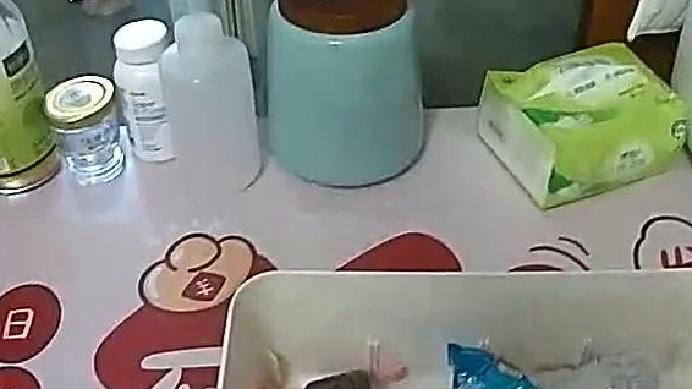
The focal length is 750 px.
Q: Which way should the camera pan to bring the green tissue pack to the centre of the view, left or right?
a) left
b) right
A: b) right
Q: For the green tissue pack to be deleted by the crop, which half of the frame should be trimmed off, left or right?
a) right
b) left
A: a) right
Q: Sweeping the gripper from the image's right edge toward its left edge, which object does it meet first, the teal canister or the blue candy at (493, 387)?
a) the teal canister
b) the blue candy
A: b) the blue candy
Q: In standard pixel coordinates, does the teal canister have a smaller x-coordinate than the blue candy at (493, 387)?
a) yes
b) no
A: a) yes
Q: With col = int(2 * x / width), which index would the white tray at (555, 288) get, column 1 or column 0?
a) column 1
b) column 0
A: a) column 1
